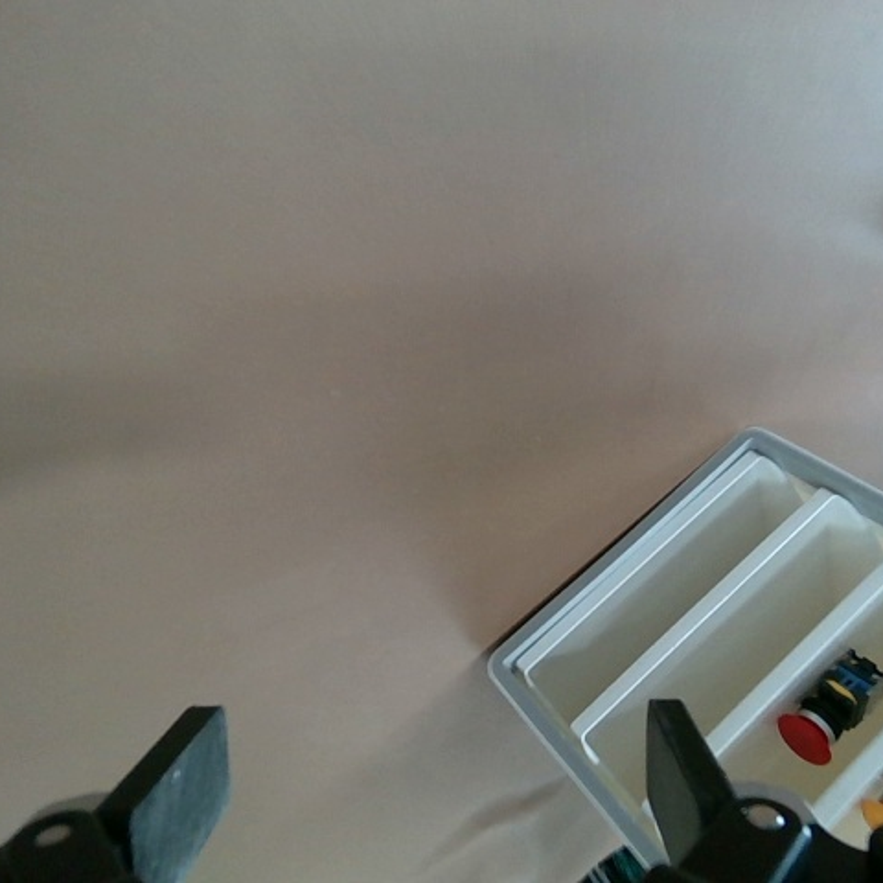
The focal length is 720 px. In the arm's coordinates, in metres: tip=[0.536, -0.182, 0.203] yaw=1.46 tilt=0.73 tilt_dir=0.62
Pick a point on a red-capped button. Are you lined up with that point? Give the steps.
Red-capped button: pixel (804, 736)
Where the gripper would land if lowered vertically: (212, 362)
Gap right in the picture ≈ 0.266 m
Gap up in the picture ≈ -0.269 m
Picture right, in the arm's axes = (cos(yaw), sin(yaw)) = (cos(1.46), sin(1.46)) = (0.111, 0.994)
Picture up, in the arm's axes = (-sin(yaw), cos(yaw)) = (-0.994, 0.111)
Move = gap right × picture right + gap up × picture up = 0.266 × (0.111, 0.994) + (-0.269) × (-0.994, 0.111) = (0.297, 0.235) m
New position = tip + move = (0.536, -0.182) + (0.297, 0.235) = (0.833, 0.053) m
Distance to move = √(0.297² + 0.235²) = 0.379 m
Lined up (within 0.02 m)? 0.379 ≥ 0.02, so no
